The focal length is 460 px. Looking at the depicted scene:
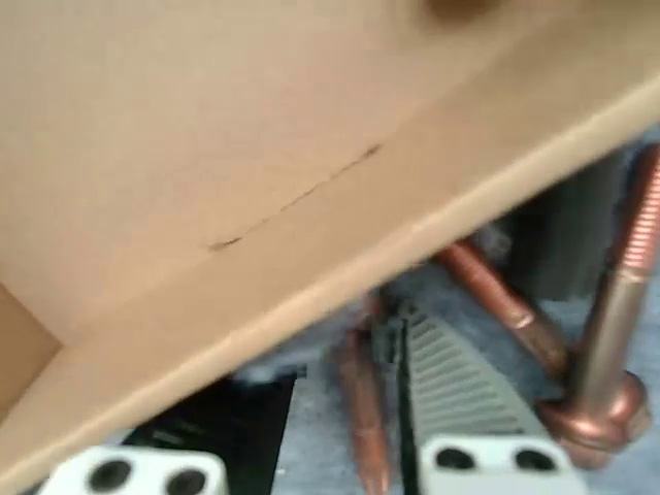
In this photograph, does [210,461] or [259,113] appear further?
[259,113]

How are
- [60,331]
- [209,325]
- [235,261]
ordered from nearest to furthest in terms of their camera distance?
[209,325]
[235,261]
[60,331]

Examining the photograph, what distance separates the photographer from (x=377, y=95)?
0.10 m

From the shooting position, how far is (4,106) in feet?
0.33

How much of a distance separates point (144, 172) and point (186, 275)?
0.03 metres

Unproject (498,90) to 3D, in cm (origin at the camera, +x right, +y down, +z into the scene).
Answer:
(2.9, -2.7, 8.0)

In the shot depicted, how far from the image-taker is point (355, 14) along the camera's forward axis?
0.300 feet

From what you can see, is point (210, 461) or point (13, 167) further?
point (13, 167)

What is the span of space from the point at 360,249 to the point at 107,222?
0.08 meters

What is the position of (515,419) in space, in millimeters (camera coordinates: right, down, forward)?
(35, 32, 87)

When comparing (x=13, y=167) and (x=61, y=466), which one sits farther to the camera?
(x=13, y=167)

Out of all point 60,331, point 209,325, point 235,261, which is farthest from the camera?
point 60,331

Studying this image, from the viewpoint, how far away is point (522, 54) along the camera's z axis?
0.09m

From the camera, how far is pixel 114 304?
119mm

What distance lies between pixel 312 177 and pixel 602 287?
72 millimetres

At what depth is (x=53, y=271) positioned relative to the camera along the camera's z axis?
0.12 metres

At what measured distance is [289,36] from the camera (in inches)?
3.68

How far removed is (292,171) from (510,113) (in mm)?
50

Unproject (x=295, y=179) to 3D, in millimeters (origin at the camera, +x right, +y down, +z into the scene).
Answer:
(-8, -15, 104)

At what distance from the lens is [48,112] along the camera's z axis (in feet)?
0.33

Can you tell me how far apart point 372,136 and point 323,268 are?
47mm

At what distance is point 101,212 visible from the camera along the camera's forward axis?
110mm

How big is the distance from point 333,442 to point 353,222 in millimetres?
91
